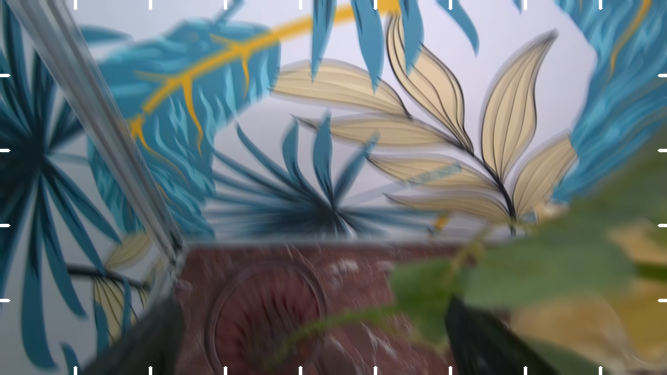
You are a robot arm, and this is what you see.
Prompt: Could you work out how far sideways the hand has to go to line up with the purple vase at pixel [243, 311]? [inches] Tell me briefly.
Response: About 2.5in to the left, I think.

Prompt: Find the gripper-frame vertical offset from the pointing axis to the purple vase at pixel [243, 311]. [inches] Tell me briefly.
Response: Shift 5.7in down to line up.

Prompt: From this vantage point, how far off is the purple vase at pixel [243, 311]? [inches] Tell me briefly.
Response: Looks like 9.8in.

